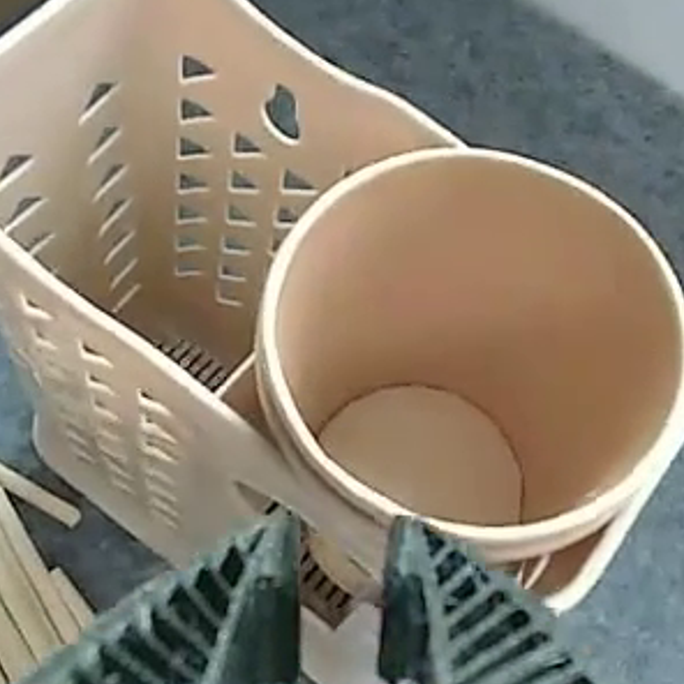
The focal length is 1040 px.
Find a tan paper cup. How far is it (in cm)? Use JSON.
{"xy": [472, 350], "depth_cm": 24.5}
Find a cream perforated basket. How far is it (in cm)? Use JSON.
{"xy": [123, 158], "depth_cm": 26.7}
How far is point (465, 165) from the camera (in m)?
0.198
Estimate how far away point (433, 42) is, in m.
0.432
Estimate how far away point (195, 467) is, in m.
0.223
